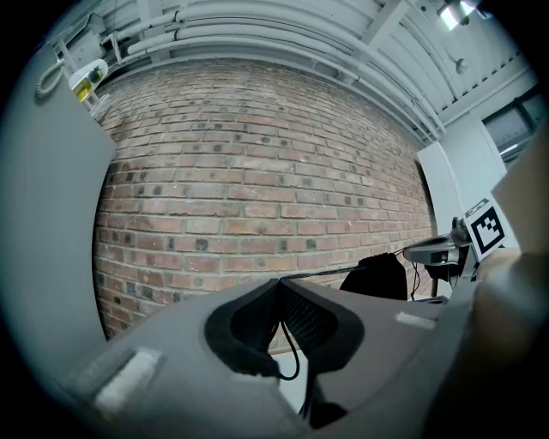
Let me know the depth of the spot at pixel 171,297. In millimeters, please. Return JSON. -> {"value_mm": 305}
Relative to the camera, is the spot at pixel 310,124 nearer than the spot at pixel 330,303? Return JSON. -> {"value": false}
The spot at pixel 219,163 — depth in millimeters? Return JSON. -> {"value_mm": 420}
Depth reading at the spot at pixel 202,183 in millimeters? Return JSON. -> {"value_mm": 394}
